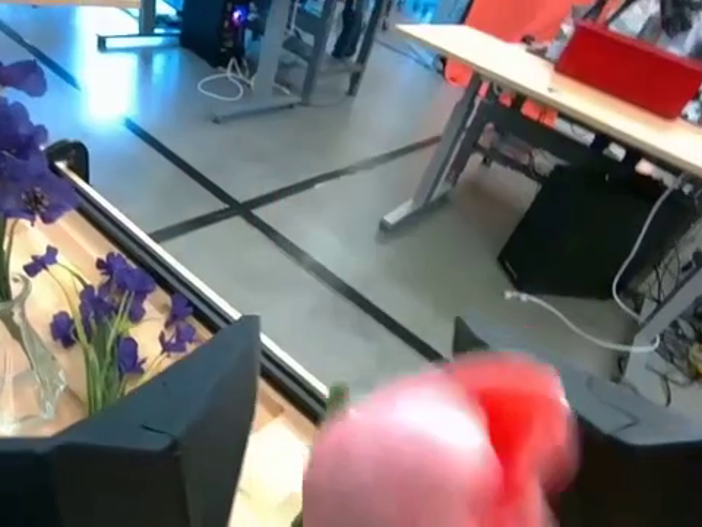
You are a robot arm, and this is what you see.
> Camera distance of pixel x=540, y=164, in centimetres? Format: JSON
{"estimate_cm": 265.0}
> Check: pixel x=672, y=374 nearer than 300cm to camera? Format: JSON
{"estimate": true}
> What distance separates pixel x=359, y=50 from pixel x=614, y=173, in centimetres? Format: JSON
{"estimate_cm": 198.1}
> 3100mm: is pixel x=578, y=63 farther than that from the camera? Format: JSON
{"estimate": false}
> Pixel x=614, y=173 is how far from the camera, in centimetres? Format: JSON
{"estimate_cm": 199.5}
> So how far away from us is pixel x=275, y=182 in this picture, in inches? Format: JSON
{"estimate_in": 90.7}
